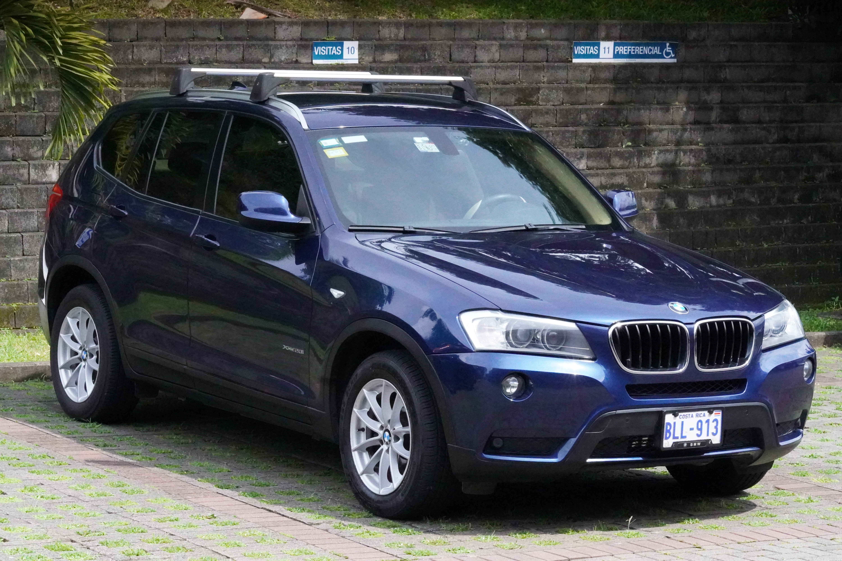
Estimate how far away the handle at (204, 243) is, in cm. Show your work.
Edges: (194, 241), (219, 243)
Real size: about 11.4 cm
Size in the image = sqrt((219 - 194)^2 + (243 - 241)^2) = 25 px
Focal length: about 2610 px
Distance = focal length * real size / size in the image = 2610 * 11.4 / 25 = 1190.2 cm
